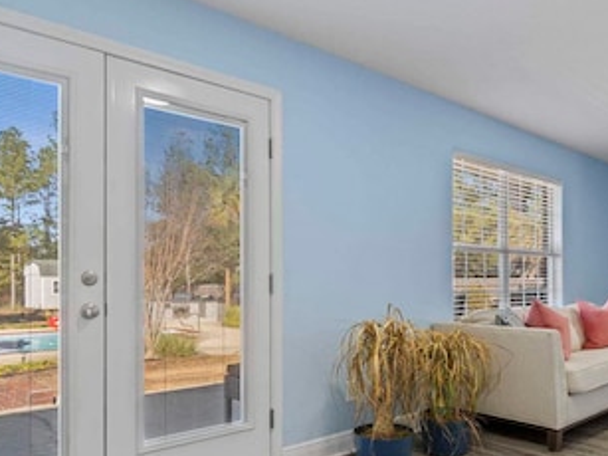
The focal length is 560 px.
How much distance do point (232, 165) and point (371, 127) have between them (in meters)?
1.04

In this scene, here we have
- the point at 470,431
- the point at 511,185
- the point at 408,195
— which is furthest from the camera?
the point at 511,185

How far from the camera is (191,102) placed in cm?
292

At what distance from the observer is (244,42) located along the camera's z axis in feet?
10.3

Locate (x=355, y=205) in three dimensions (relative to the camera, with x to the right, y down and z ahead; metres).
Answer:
(0.34, -0.13, 3.49)

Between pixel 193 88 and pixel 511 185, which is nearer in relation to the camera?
pixel 193 88

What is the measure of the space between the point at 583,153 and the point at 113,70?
185 inches

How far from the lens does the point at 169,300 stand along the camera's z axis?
2790mm

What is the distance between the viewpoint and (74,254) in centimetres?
256

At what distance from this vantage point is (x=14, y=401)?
95.1 inches

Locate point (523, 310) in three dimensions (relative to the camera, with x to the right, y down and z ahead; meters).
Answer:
(1.79, 0.66, 4.25)

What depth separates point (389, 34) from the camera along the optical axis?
3157 mm

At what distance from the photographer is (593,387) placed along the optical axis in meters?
3.24

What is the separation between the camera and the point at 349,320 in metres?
3.40

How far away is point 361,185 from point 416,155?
2.03ft

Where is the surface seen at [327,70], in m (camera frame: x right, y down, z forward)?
(0.17, -0.92, 3.46)

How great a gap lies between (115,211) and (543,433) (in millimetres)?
2750

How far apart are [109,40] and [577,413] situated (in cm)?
321

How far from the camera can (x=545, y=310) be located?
374 centimetres

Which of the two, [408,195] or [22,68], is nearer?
[22,68]

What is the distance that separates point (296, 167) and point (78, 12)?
1.19 m

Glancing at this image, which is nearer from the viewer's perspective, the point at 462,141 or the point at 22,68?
the point at 22,68

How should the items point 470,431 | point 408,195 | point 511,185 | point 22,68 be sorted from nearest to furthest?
1. point 22,68
2. point 470,431
3. point 408,195
4. point 511,185
